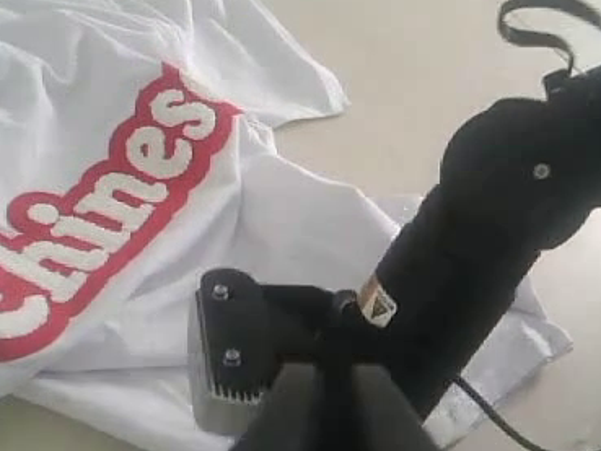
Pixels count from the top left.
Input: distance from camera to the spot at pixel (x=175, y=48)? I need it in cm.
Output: 68.1 centimeters
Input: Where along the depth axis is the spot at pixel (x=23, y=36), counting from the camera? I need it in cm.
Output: 61.4 centimeters
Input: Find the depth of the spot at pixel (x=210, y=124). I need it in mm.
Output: 617 millimeters
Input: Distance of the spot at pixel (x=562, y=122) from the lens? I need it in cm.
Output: 29.8 centimeters
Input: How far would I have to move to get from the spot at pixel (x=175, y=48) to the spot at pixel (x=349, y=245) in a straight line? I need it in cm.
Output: 23.3 centimeters
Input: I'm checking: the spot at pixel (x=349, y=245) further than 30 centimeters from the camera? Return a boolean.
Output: true
